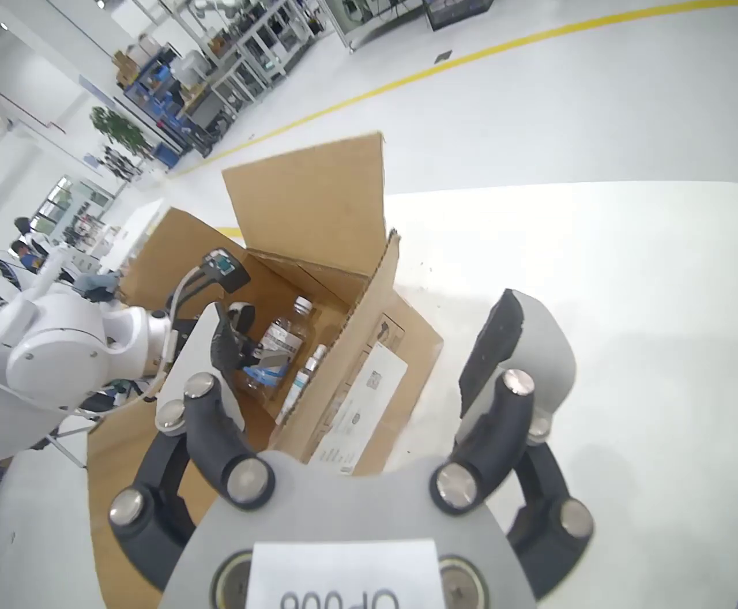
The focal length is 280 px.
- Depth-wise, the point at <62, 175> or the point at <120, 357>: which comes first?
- the point at <120, 357>
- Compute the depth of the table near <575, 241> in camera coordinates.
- 0.33 metres
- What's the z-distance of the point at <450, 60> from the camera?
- 1.95 metres
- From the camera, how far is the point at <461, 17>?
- 2.06 metres
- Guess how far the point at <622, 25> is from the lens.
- 1.26 metres
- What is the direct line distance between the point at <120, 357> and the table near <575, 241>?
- 0.53 metres
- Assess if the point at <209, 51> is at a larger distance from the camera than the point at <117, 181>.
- no
